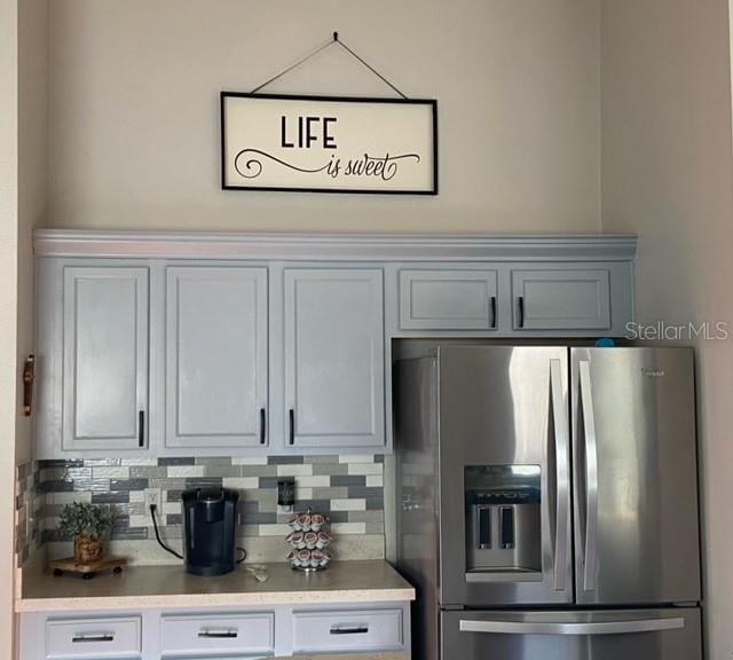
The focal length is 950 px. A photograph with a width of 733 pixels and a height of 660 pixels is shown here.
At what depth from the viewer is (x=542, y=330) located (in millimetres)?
3697

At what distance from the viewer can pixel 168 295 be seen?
11.6 ft

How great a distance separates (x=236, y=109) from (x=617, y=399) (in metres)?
1.94

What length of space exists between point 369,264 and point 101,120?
1.25 metres

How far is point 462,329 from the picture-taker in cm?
367

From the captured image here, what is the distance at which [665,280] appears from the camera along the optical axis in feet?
11.2

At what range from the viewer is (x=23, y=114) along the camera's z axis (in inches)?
133

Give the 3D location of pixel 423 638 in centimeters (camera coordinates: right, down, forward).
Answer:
(19, 106, 326)

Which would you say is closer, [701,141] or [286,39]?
[701,141]

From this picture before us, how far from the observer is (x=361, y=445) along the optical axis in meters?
3.58

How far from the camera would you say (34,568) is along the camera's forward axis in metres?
3.53

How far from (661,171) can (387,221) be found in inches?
44.2

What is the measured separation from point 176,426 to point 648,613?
1.76m

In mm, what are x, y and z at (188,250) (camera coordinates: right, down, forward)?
(-665, -297, 3545)

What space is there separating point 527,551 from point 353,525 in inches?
40.6

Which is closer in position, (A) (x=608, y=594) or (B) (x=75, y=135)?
(A) (x=608, y=594)

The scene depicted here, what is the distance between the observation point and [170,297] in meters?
3.54

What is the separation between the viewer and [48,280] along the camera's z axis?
3.48m

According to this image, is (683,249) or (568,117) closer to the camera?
(683,249)

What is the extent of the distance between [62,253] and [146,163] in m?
0.58

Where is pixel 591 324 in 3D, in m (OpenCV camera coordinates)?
(0.88, -0.02, 3.71)
